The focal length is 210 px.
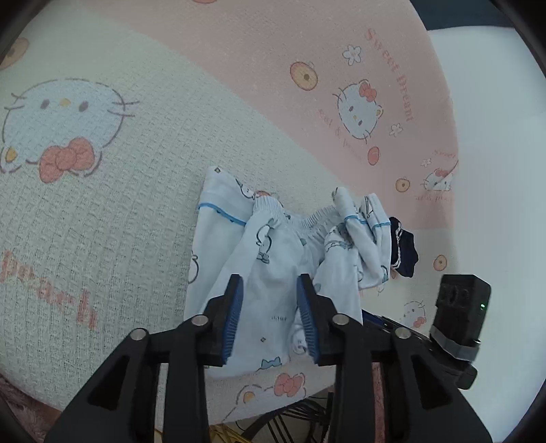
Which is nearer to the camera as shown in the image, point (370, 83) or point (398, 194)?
point (370, 83)

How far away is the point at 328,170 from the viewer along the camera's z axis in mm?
345

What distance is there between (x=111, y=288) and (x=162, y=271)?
3.8cm

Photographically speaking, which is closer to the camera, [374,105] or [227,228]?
[227,228]

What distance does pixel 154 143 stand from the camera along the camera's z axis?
5.40 inches

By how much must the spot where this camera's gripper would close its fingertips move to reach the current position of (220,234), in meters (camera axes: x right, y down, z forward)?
(-0.036, -0.029, 0.023)

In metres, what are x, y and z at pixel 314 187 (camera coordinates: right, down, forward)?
(0.064, -0.056, 0.292)

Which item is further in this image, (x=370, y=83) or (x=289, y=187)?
(x=370, y=83)

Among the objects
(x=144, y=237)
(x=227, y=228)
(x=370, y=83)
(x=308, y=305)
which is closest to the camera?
(x=308, y=305)

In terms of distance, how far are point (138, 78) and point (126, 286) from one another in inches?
7.06

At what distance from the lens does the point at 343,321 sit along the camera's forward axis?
0.249 ft

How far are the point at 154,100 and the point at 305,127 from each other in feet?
0.829

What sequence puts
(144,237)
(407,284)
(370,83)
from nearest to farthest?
(144,237) → (370,83) → (407,284)

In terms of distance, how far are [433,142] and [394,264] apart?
1.571ft

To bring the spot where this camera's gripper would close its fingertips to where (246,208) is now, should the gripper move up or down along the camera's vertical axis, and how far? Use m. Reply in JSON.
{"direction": "up", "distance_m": 0.050}

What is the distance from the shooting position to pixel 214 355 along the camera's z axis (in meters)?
0.064

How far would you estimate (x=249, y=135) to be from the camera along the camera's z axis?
220 mm

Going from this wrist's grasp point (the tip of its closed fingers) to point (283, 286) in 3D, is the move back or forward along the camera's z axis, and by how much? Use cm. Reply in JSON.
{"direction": "forward", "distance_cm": 3.9}

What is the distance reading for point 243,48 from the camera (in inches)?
9.40

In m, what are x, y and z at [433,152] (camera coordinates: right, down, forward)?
(0.596, -0.269, 0.556)

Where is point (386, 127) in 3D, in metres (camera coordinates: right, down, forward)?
(0.327, -0.277, 0.472)

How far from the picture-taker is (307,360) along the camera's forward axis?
7.85 inches

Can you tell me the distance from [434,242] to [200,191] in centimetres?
76.9

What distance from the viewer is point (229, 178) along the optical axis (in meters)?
0.166

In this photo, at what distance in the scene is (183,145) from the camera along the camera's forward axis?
156 millimetres

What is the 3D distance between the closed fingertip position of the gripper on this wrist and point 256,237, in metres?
0.040
